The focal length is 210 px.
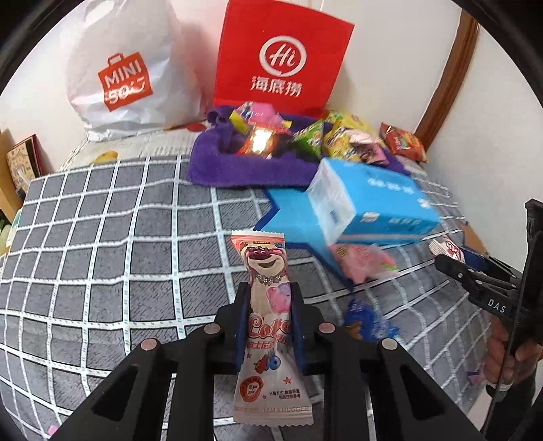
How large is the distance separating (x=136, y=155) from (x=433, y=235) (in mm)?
482

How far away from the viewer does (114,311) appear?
11.9cm

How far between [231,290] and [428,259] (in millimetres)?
263

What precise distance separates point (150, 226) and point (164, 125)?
241 mm

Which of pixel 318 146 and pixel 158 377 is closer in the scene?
pixel 158 377

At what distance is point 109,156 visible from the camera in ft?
0.78

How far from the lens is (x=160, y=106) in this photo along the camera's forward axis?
0.868ft

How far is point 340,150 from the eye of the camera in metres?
0.29

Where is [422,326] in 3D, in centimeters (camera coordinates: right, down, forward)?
(15.6, 9.2, 15.2)

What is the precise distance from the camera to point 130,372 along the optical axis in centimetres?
4.9

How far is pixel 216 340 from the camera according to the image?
72 millimetres

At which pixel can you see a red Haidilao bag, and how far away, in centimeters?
(281, 57), 26.8 centimeters

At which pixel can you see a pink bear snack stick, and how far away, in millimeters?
(269, 305), 102 millimeters

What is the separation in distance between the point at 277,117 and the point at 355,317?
0.888ft

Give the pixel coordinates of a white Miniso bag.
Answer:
[125, 68]

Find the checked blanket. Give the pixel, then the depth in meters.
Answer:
[101, 221], 0.165 meters

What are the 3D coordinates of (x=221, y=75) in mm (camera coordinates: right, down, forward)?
(-82, -283, 283)

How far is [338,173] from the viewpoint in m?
0.19

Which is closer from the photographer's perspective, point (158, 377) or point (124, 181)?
point (158, 377)

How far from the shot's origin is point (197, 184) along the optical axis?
22.4 centimetres

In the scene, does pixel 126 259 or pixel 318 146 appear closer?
pixel 126 259
